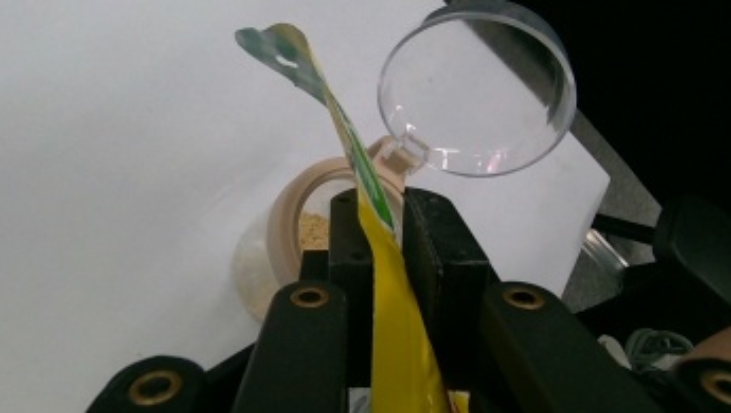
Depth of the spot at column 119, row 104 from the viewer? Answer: Close to 0.268 m.
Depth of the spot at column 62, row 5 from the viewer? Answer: Close to 0.269 m.
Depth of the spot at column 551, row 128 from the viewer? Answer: Close to 0.195 m.
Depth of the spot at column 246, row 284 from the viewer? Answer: Close to 0.273 m.
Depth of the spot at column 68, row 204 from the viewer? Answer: Close to 0.240 m.
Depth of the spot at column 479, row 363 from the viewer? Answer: Close to 0.077 m.
